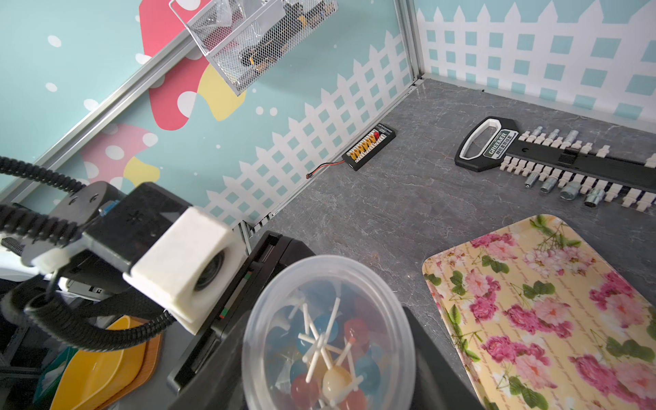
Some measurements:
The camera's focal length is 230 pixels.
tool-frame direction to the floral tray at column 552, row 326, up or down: down
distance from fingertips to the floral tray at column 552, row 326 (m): 0.378
